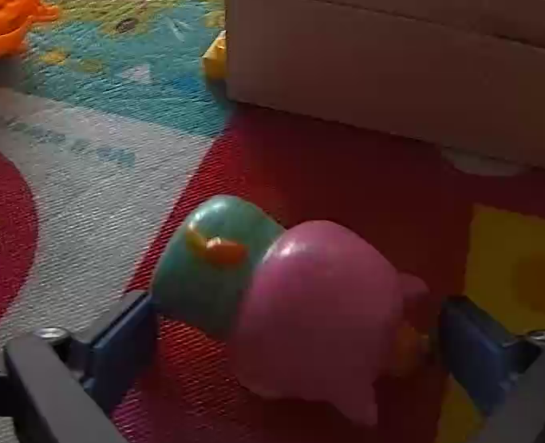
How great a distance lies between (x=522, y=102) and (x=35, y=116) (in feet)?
0.619

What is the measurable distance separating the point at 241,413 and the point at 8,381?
0.080m

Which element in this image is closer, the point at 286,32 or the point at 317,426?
the point at 317,426

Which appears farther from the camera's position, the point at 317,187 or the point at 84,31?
the point at 84,31

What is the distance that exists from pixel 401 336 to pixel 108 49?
0.650 ft

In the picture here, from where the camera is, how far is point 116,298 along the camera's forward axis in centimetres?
17.3

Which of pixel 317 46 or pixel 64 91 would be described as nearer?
pixel 317 46

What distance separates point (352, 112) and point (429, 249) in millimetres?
64

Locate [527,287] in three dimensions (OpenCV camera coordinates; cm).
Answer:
(8.1, 2.2, 17.8)

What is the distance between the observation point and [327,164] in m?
0.213

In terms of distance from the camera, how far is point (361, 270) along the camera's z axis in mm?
123

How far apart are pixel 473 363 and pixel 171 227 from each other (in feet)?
0.368

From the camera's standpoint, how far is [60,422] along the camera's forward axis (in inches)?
2.74

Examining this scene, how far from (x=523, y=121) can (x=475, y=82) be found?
24 mm

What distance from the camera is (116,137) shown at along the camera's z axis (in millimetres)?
220

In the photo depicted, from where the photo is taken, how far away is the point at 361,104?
0.716ft

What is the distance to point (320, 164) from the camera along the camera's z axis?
0.697 ft

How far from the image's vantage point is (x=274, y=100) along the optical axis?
22.9 cm

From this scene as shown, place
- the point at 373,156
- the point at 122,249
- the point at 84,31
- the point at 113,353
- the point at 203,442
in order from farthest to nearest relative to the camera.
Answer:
1. the point at 84,31
2. the point at 373,156
3. the point at 122,249
4. the point at 203,442
5. the point at 113,353

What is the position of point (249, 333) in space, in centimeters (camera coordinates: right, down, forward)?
(-0.5, 2.3, 12.0)

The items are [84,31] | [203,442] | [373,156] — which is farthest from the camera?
[84,31]

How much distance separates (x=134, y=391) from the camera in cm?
15.4

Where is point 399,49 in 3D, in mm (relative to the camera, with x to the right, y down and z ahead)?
(44, -59, 197)
